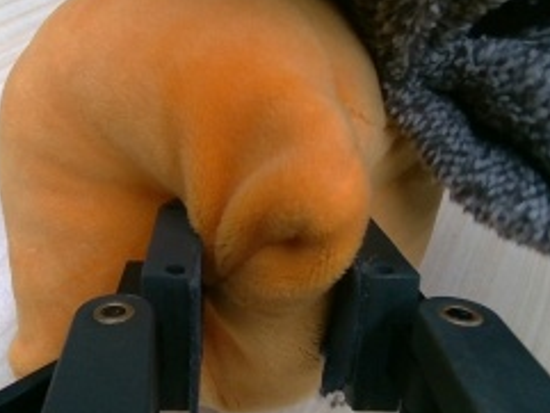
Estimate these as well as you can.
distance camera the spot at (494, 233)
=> 249 millimetres
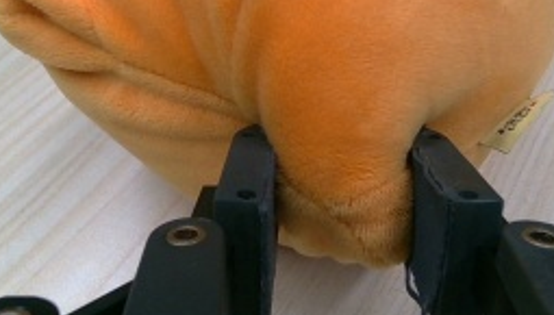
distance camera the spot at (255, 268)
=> 76 millimetres
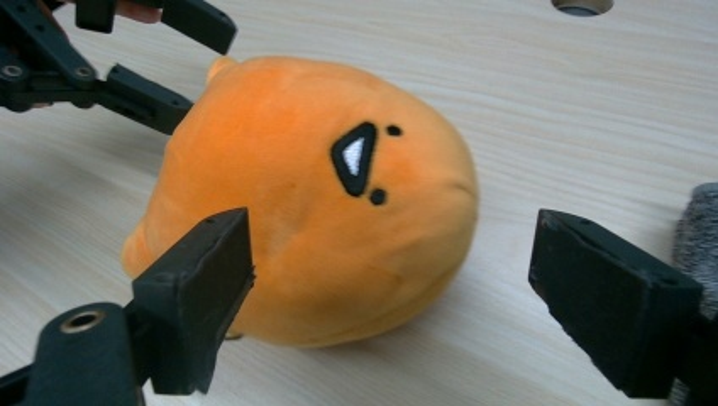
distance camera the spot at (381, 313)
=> 136 millimetres
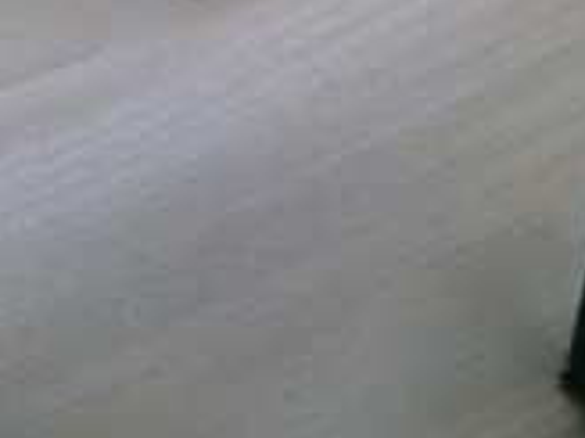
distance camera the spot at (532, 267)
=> 113 millimetres
